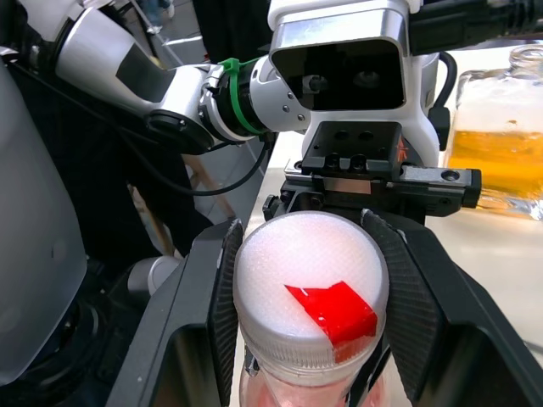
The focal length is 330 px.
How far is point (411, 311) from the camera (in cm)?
6.7
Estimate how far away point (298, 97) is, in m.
0.135
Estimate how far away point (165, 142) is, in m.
0.286
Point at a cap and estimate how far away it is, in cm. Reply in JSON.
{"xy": [309, 281], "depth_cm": 7.6}
